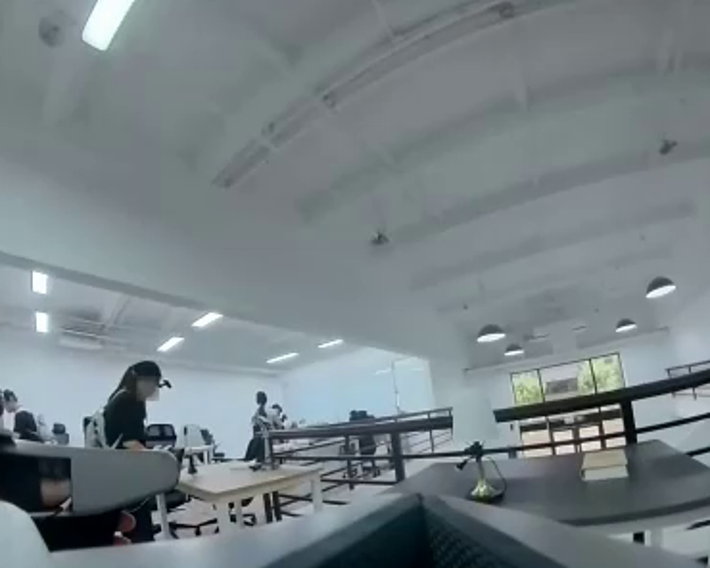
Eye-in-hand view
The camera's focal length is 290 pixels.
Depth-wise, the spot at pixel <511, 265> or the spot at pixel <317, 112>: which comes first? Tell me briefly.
The spot at pixel <317, 112> is closer to the camera.

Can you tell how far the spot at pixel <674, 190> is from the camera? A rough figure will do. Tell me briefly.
That's 2.8 meters.

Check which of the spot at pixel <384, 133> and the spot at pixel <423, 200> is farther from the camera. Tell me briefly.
It would be the spot at pixel <423, 200>.

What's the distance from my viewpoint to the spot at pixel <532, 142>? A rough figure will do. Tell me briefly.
It's roughly 2.9 meters from the lens.

